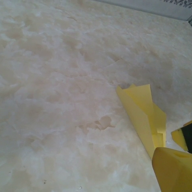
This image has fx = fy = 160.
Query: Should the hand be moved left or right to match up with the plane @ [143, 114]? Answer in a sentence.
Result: To reach the plane @ [143, 114], the hand has to go right.
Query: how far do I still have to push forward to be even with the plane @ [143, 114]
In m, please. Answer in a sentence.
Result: Along where the gripper points, the separation between its tips and the plane @ [143, 114] is 0.198 m.
